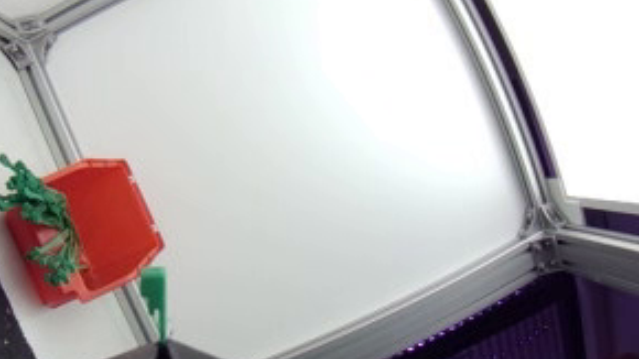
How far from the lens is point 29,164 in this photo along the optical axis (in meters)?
0.629

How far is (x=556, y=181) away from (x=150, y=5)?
0.786 meters

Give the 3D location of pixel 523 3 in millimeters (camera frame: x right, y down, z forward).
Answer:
(349, -280, 737)

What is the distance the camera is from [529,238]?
87.4 cm

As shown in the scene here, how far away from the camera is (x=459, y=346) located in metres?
2.639

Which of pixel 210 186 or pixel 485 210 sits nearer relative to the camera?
pixel 210 186

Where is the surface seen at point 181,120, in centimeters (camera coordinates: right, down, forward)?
(-22.8, -10.2, 81.2)

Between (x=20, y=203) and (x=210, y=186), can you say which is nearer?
(x=20, y=203)

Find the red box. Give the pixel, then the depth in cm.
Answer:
[98, 236], 66.0 cm

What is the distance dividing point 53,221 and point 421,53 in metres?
0.683

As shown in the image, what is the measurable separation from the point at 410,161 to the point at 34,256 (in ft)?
2.125

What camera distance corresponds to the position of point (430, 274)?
886mm

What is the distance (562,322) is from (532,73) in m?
2.426

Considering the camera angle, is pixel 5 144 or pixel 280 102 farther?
pixel 280 102

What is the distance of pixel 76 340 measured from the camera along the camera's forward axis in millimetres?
537

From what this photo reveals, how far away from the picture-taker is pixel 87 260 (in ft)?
2.128

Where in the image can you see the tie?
[153,300]

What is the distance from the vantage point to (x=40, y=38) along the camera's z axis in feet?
2.409

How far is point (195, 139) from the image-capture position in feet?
2.678
